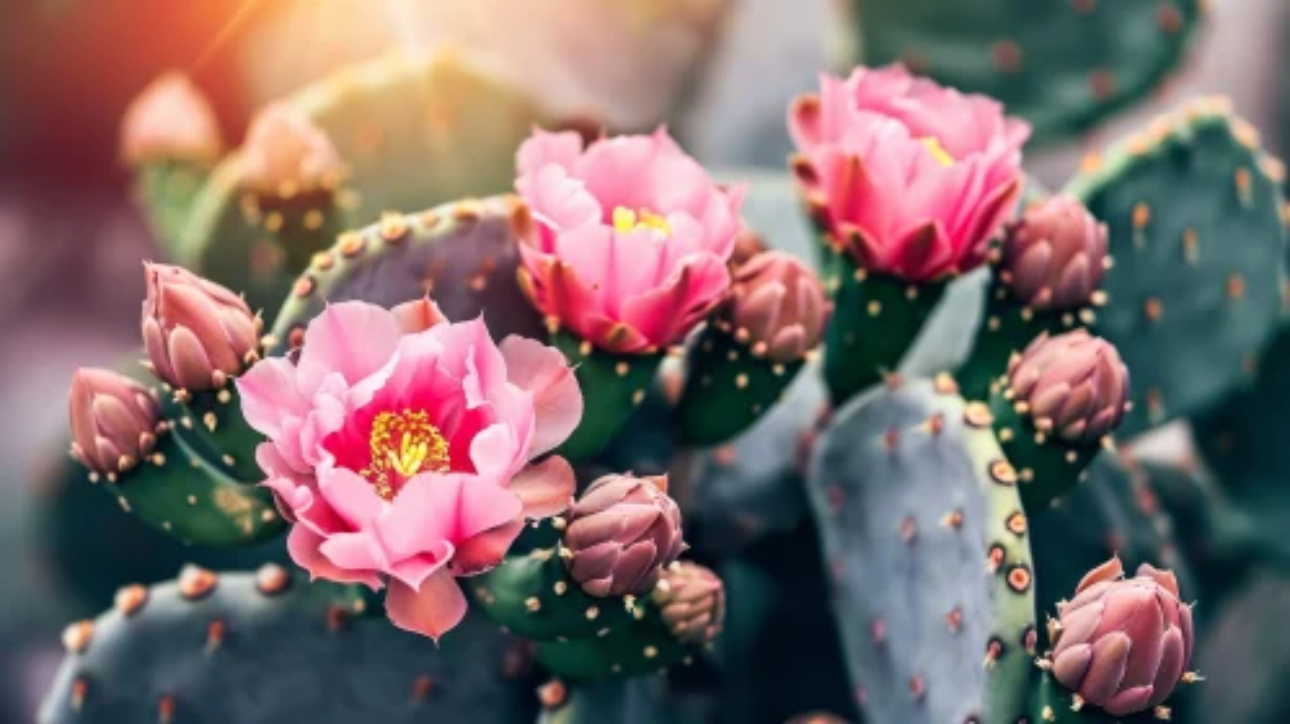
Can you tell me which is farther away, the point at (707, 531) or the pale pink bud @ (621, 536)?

point at (707, 531)

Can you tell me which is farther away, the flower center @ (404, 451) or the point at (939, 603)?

point at (939, 603)

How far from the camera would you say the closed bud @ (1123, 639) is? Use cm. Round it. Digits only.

47

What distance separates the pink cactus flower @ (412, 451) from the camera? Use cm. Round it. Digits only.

47

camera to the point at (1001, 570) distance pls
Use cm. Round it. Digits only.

51

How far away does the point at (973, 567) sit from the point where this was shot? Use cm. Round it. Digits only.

53

